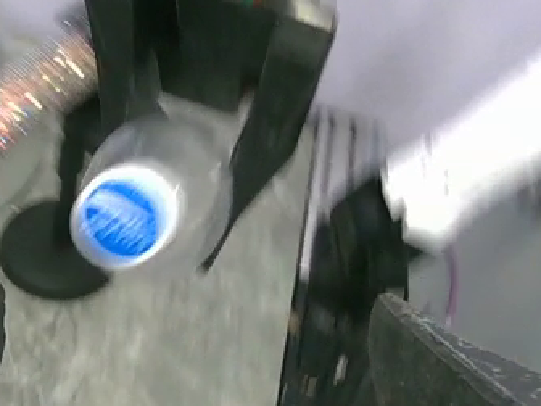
1. Please report the distance between the fingertips and the bottle cap.
A: 2 cm B: 9 cm C: 5 cm
C
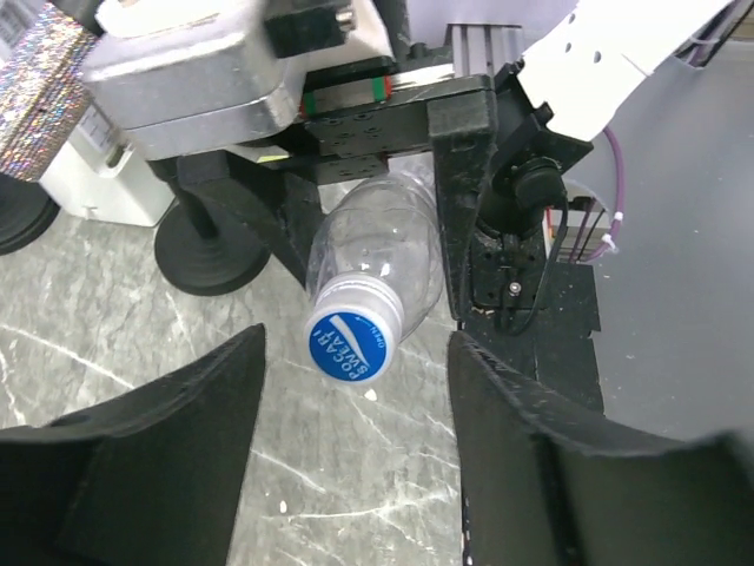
2. Please report the distance between the fingertips and the white cap @ column 355, row 327. Round it.
1 cm
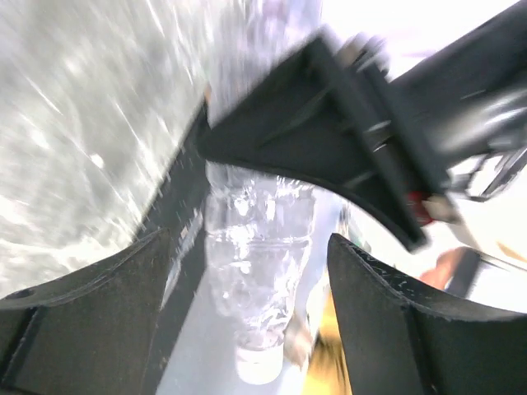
3. Please report the distance between the fingertips and the white cap.
A: 9 cm B: 5 cm
A
